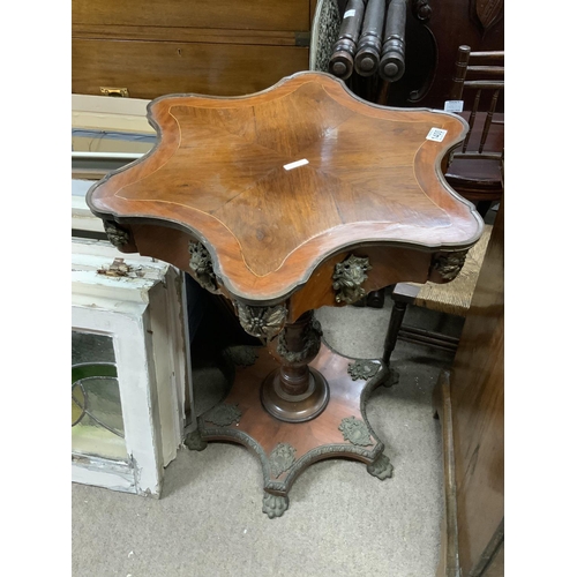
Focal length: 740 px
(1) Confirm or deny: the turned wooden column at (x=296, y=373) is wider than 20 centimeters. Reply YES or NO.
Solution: NO
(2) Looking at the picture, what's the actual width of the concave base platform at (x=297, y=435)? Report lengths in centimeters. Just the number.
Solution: 37
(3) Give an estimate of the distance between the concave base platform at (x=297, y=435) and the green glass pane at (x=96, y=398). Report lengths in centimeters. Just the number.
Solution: 42
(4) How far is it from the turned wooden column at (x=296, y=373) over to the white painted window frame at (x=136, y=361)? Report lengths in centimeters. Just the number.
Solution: 36
